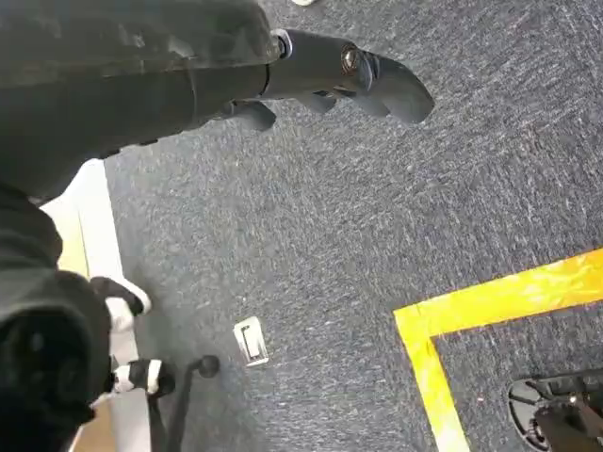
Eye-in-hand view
From the camera, how far is the surface at x=524, y=95? (Unit: cm) Answer: 53.4
What distance separates the surface at x=256, y=430 from the camera? (Unit: cm) Answer: 107.7
Measure the straight-line distance from the surface at x=219, y=373 to the surface at x=143, y=239. (Unit: cm) Answer: 64.1
Has the surface at x=547, y=292 got more than 70 cm of space between it and the camera? Return a boolean. Answer: false
Could you work out the distance between the surface at x=524, y=95 and the surface at x=554, y=121? (Unit: cm) Answer: 5.5
The surface at x=219, y=373 and the surface at x=295, y=153: which is further from the camera? Answer: surface at x=219, y=373
